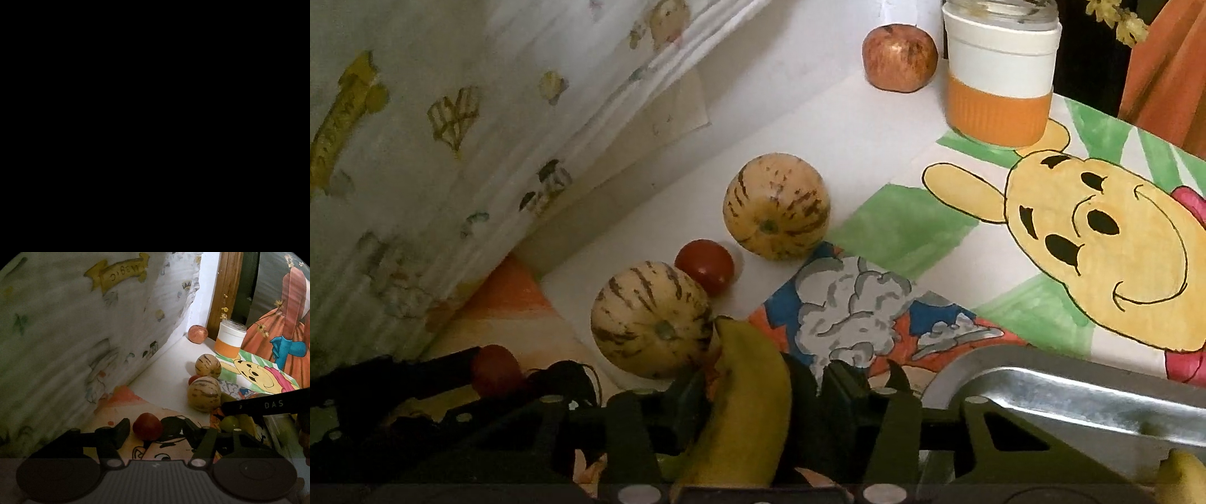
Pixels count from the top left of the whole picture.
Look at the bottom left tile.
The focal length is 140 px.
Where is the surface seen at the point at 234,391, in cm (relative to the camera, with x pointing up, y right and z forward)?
(-1.1, 15.6, 25.8)

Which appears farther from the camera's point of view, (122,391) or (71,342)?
(122,391)

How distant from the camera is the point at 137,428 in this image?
0.15m

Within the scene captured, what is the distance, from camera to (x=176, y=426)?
0.18 metres

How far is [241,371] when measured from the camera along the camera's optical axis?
1.099 feet

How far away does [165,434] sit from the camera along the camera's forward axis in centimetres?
16.8

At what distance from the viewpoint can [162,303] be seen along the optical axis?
18.6cm

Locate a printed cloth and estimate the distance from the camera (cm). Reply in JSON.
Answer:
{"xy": [78, 330], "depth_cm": 7.1}

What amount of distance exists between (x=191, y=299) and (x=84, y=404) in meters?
0.31

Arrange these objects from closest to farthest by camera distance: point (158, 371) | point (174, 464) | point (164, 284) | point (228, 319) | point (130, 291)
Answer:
point (174, 464) < point (130, 291) < point (164, 284) < point (158, 371) < point (228, 319)

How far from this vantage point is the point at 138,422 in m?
0.15

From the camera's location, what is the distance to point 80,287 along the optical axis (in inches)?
2.26

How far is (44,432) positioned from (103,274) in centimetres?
10.9

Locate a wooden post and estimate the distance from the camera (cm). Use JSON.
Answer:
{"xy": [225, 291], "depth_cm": 35.6}

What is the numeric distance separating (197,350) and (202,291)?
22.3 cm

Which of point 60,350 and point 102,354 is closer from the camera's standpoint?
point 60,350

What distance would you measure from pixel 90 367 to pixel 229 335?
371 millimetres

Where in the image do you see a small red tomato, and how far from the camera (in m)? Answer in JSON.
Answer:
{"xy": [147, 428], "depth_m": 0.146}

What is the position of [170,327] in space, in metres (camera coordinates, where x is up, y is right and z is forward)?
(0.095, 0.023, 0.220)

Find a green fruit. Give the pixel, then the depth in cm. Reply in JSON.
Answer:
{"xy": [229, 423], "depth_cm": 16.8}

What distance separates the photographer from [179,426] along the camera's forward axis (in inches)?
7.08
